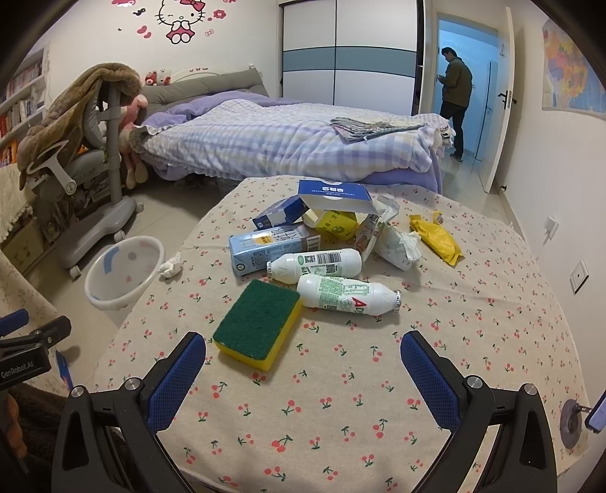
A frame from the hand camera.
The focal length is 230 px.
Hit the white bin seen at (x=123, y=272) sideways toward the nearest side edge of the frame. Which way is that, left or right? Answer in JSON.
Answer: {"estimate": "left"}
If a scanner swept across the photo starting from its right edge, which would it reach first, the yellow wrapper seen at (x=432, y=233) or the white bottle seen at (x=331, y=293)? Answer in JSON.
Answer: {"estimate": "the yellow wrapper"}
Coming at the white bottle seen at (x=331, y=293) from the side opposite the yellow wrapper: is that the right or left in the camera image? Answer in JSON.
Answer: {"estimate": "left"}
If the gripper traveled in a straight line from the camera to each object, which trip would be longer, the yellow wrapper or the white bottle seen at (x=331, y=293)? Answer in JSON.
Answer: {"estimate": "the yellow wrapper"}
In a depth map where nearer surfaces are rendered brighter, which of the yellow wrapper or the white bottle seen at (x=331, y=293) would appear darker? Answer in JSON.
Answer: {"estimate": "the yellow wrapper"}
